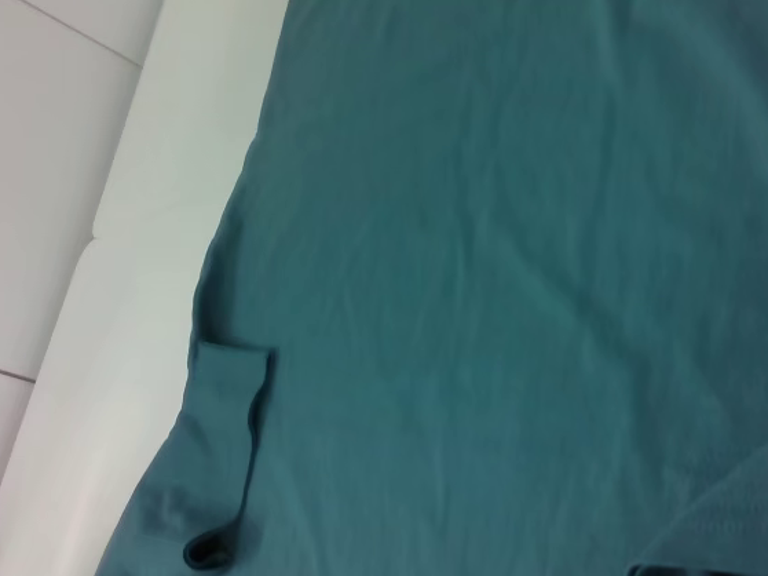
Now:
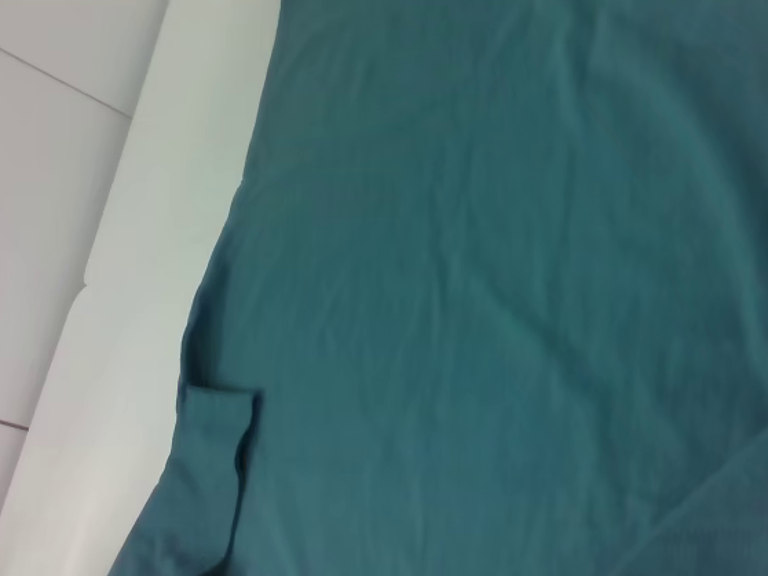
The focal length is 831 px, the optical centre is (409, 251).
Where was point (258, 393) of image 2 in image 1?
[272, 351]
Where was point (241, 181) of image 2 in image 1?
[255, 134]
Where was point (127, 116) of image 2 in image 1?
[137, 65]
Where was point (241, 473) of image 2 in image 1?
[254, 430]
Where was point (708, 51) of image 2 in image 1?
[762, 2]
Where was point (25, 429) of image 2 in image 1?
[31, 381]
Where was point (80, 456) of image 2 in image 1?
[88, 409]
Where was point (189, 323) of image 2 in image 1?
[201, 277]
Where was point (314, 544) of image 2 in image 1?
[329, 505]
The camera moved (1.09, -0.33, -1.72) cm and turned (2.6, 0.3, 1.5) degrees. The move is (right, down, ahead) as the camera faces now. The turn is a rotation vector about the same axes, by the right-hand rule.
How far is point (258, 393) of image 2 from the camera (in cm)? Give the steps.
Match in image 1: (272, 351)
Lens distortion: small
Without the rotation = (272, 351) rotated by (-2.6, -0.3, -1.5) degrees = (270, 393)
Shift in x = 270 - 258 = 12 px
Pixels from centre = 270 - 409 = -139 px
Depth = (focal length · move right - pixels from centre · move ahead) / shift = (831 · 1.09 - (-139) · (-1.72)) / 12 = (905.79 - 239.08) / 12 = 666.71 / 12 = 55.6 cm
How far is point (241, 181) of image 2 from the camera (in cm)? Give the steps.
Match in image 1: (255, 134)
Lens distortion: small
Without the rotation = (255, 134) rotated by (-2.6, -0.3, -1.5) degrees = (249, 176)
Shift in x = 249 - 241 = 8 px, too small to triangulate
Estimated depth ≈ 70.7 cm
